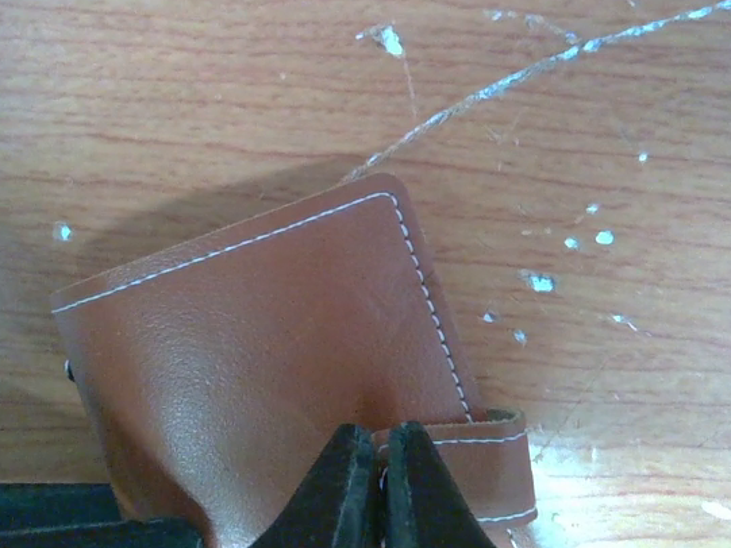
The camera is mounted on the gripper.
Compute the depth of the spot at (x=226, y=107) in camera coordinates.
10.9cm.
Range to the spot at (x=672, y=203)?
10.3cm.
From the camera, how far is the spot at (x=338, y=313)?
9.8cm.
Depth to the spot at (x=343, y=288), please.
9.7cm.
depth from camera for the spot at (x=337, y=344)
9.8cm.
